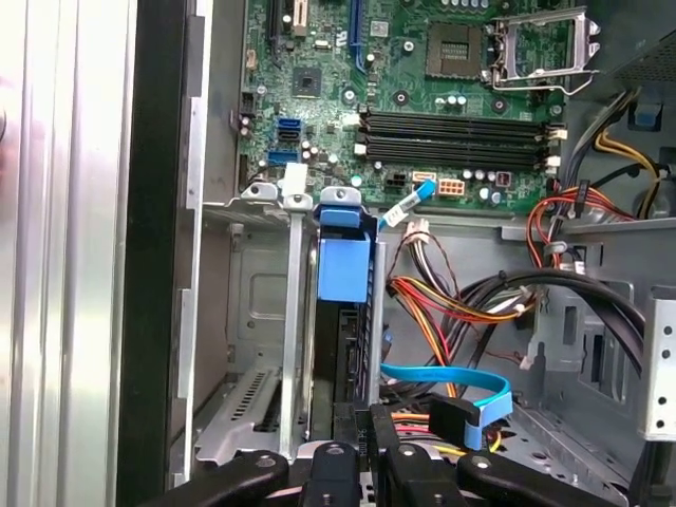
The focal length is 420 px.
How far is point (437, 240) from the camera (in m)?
0.327
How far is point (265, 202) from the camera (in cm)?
18.1
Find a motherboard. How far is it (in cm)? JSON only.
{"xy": [370, 92], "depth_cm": 31.4}
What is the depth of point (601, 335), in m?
0.326
